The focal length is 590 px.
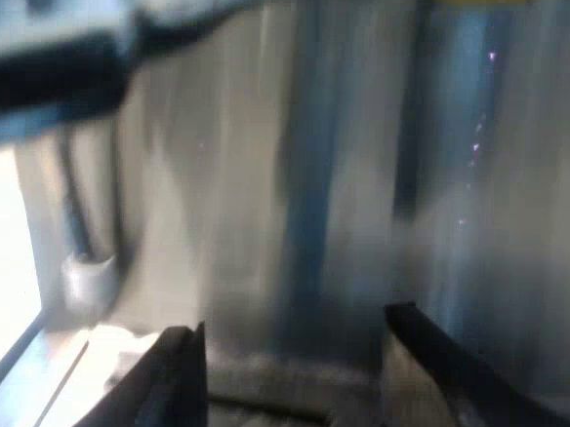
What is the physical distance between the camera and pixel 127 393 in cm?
9.2

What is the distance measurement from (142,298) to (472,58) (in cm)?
11.4

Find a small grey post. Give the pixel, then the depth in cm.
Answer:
(90, 272), 16.6 cm

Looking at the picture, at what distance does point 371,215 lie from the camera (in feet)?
0.495

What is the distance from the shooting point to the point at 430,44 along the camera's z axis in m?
0.129

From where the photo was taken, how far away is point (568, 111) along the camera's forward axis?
13.1 centimetres

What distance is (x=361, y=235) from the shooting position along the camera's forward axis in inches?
6.08

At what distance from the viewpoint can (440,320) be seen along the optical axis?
163mm

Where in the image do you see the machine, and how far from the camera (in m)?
(353,174), 0.146 m

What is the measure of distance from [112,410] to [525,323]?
0.114 meters

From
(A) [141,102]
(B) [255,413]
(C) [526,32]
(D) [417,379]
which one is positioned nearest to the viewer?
(D) [417,379]

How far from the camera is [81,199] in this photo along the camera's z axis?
0.159m

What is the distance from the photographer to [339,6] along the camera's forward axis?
128mm

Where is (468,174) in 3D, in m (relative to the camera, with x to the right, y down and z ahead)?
(0.043, -0.009, 0.141)

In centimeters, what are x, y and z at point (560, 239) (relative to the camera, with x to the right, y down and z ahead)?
(6.7, 0.6, 14.5)

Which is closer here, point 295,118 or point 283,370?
point 295,118

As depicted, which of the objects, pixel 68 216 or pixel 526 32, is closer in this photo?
pixel 526 32

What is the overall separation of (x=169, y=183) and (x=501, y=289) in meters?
0.091

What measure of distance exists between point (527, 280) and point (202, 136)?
9.0 centimetres
